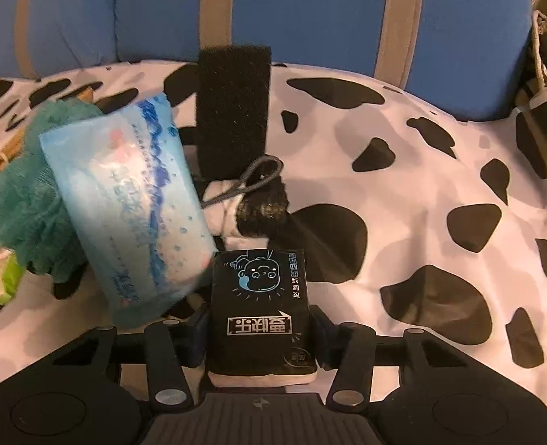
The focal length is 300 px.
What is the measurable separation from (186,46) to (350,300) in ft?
1.224

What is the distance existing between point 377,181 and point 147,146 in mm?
168

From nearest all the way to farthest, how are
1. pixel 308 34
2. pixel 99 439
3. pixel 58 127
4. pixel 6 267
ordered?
pixel 99 439 < pixel 58 127 < pixel 6 267 < pixel 308 34

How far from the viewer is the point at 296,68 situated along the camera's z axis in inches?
13.29

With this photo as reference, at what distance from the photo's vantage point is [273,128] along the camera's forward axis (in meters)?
0.283

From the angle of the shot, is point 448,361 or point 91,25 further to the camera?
point 91,25

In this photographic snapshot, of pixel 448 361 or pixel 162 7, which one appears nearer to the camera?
pixel 448 361

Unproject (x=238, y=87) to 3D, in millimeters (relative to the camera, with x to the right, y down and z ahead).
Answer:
(-19, -78, 160)

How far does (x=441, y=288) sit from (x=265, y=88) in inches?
6.62

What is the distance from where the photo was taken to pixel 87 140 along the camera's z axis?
0.139 meters

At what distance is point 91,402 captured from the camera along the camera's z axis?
0.046m

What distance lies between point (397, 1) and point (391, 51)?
2.62 inches

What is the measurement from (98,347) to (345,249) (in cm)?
16.4

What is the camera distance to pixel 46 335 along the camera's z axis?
6.03 inches

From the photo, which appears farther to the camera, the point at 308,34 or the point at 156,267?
the point at 308,34

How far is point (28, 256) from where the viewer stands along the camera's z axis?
0.143 meters

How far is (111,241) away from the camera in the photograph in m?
0.145

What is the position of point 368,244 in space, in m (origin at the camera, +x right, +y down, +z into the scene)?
(0.065, 0.015, 0.201)

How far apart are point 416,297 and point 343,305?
0.053m

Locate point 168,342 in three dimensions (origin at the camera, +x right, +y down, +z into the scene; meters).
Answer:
(-0.030, 0.034, 0.078)

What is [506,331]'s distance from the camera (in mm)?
156

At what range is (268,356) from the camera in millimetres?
114

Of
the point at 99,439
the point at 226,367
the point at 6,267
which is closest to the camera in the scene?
the point at 99,439
